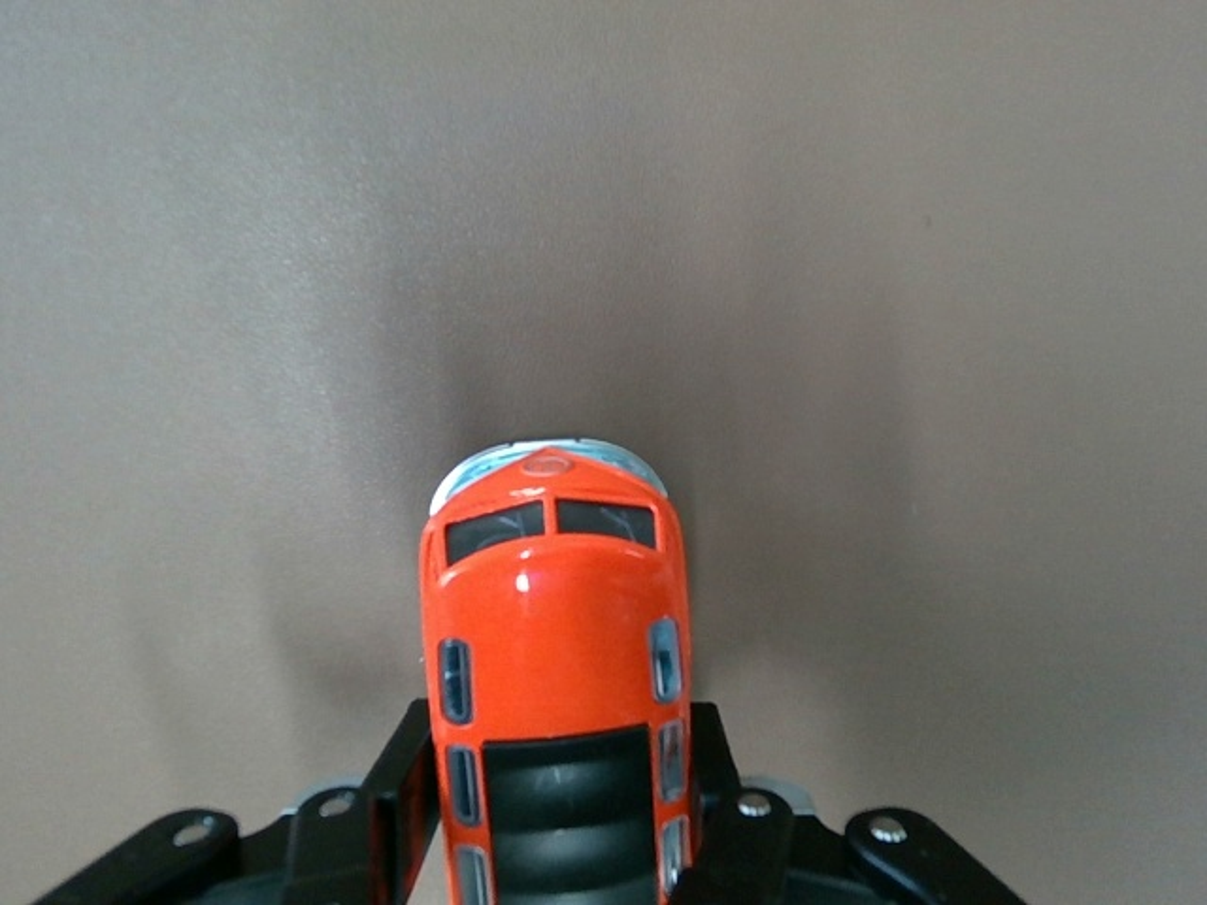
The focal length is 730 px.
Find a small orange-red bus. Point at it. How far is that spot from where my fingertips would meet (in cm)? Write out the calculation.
Where the fingertips would meet: at (563, 737), depth ≈ 16.4 cm
Small orange-red bus: at (551, 547), depth ≈ 11.8 cm
Forward = object depth - fingertip depth = 11.8 - 16.4 = -4.6 cm
Right of the fingertips ≈ 0.1 cm
Down from the fingertips ≈ -4.8 cm
Distance = sqrt(forward^2 + right^2 + down^2) = sqrt((-4.6)^2 + 0.1^2 + (-4.8)^2) = 6.6 cm
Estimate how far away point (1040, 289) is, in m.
0.174
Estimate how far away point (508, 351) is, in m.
0.159
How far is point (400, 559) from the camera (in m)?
0.162
